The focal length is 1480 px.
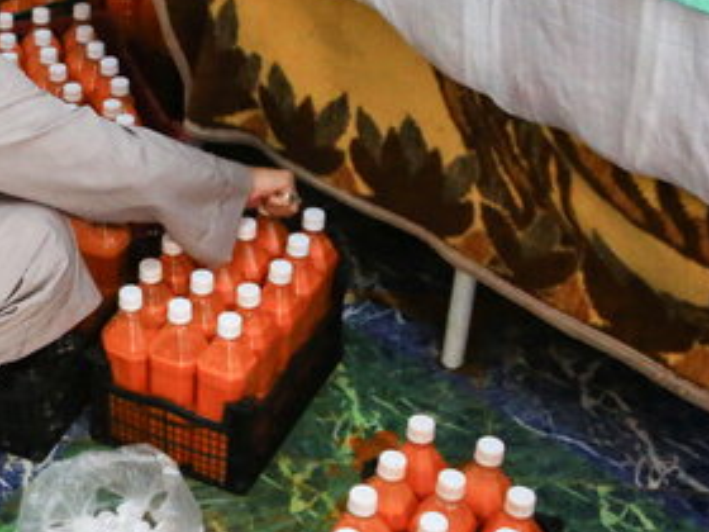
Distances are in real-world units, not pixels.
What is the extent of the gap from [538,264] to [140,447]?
2.37 ft

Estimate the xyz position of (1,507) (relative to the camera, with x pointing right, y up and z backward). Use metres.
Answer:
(-0.58, -0.40, -2.44)

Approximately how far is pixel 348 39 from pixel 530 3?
533 mm

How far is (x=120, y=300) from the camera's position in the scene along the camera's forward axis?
2.40 metres

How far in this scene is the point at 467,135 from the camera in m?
2.47

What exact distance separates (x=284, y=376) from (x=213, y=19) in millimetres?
704

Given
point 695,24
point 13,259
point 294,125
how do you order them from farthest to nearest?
point 294,125 > point 13,259 > point 695,24

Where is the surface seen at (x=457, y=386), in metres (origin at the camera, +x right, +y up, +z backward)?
(0.19, -0.22, -2.77)

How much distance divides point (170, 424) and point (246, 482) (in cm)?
16

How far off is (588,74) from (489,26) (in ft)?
0.57

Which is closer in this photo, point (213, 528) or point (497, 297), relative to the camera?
point (213, 528)

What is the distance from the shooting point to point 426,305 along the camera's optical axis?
293cm

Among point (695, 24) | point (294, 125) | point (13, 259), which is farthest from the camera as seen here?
point (294, 125)

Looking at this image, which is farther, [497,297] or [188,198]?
[497,297]

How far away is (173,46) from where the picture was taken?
9.46 feet

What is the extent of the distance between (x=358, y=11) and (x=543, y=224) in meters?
0.48

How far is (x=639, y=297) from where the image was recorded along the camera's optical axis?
2.36 metres

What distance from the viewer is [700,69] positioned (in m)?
1.95

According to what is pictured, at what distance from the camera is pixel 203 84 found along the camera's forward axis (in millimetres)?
2828

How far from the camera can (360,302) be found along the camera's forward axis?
294 centimetres

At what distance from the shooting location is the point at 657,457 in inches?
105

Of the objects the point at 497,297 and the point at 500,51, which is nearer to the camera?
the point at 500,51

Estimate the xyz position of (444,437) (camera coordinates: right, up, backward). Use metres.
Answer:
(0.16, -0.30, -2.66)
